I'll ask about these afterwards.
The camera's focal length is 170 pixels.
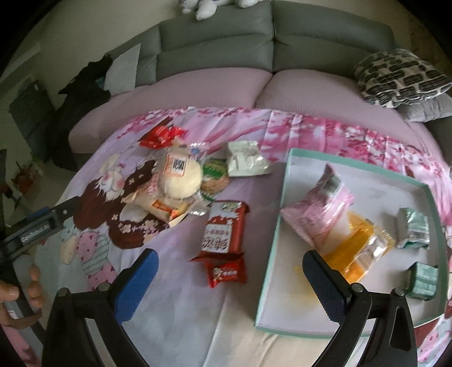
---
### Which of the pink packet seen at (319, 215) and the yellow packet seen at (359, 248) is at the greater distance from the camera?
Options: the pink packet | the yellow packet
the pink packet

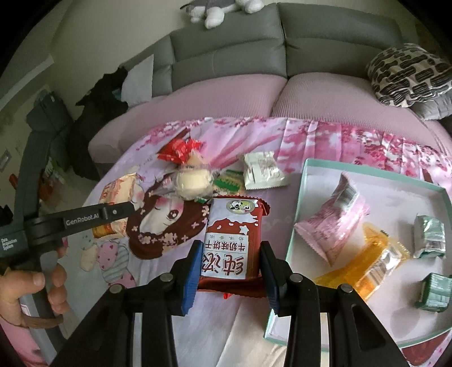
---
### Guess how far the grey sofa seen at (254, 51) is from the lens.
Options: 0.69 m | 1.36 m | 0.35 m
0.69 m

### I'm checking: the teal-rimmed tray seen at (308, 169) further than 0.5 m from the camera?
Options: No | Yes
No

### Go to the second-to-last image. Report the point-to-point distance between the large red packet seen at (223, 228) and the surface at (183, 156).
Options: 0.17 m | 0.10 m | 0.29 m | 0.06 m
0.10 m

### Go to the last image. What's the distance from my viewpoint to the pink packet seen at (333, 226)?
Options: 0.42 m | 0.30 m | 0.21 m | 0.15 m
0.15 m

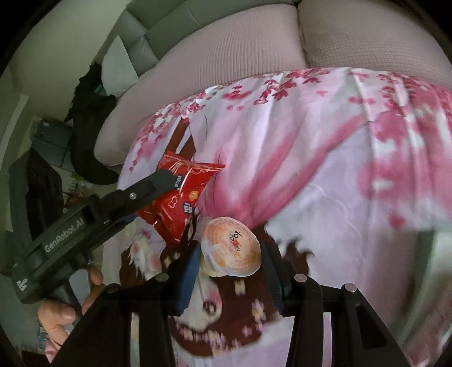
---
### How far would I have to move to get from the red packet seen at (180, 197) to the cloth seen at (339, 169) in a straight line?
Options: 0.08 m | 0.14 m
0.14 m

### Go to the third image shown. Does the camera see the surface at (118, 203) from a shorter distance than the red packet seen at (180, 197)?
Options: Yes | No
Yes

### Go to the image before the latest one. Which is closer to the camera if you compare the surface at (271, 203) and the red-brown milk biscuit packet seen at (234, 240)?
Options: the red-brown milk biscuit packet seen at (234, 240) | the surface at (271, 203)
the red-brown milk biscuit packet seen at (234, 240)

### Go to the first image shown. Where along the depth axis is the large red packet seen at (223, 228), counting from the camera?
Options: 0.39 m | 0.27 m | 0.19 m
0.19 m

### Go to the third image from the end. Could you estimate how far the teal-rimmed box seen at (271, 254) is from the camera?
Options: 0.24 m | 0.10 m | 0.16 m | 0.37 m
0.16 m

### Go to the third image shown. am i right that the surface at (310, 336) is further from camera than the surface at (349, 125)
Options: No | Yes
No

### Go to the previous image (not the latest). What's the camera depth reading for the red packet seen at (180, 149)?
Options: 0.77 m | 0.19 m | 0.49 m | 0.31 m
0.31 m

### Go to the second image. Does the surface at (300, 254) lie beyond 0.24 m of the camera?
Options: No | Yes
No

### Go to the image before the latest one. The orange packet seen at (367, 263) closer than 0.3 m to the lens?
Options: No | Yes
Yes

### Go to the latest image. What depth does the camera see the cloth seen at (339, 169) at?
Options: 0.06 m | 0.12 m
0.12 m

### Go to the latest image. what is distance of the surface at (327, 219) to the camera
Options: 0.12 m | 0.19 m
0.12 m

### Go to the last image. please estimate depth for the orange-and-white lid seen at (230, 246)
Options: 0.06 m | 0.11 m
0.11 m

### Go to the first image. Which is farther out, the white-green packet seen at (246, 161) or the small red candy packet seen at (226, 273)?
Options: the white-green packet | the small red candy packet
the white-green packet

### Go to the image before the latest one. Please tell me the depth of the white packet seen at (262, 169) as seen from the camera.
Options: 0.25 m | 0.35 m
0.25 m

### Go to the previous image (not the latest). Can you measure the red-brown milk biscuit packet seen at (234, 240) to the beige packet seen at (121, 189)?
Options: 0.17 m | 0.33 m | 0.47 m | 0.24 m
0.17 m

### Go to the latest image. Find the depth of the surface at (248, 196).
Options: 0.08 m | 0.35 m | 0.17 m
0.17 m

